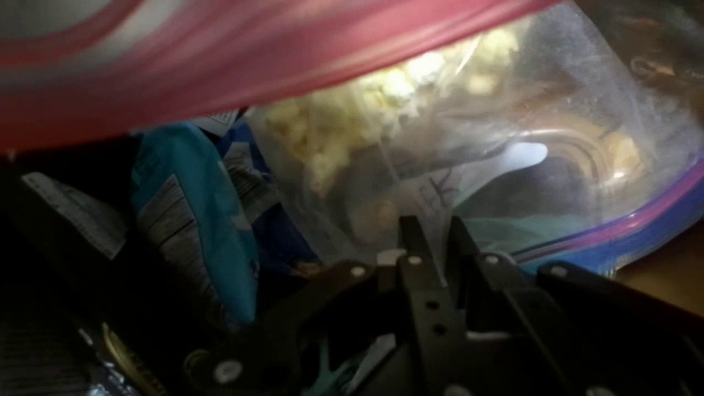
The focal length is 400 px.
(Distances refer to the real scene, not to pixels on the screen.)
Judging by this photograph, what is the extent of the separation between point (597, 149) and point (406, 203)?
0.095 metres

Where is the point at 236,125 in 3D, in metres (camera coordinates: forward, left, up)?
(0.221, 0.065, 0.041)

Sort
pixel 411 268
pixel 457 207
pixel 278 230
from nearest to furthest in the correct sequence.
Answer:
pixel 411 268 < pixel 457 207 < pixel 278 230

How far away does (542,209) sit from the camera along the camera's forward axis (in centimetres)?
19.1

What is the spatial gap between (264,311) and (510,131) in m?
0.151

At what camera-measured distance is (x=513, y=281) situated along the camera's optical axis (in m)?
0.116

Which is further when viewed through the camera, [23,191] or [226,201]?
[226,201]

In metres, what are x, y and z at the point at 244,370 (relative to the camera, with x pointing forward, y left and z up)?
(0.083, 0.023, -0.035)

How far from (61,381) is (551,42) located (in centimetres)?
36.1

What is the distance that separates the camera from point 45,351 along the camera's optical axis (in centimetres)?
26.9

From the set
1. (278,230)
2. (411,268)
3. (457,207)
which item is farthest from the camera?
(278,230)

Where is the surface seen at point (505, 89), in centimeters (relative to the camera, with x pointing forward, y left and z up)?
(19.2, -7.2, 5.2)

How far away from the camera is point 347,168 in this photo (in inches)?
7.35

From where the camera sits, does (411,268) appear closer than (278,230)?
Yes

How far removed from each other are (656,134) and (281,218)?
188 mm

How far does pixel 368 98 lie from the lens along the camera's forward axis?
185mm

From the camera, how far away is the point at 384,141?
18.5 centimetres

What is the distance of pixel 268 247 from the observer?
219mm

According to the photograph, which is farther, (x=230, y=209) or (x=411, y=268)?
(x=230, y=209)

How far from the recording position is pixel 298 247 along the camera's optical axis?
220 millimetres

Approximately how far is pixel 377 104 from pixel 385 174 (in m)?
0.033

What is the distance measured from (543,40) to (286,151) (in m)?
0.134

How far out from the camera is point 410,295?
10.1cm
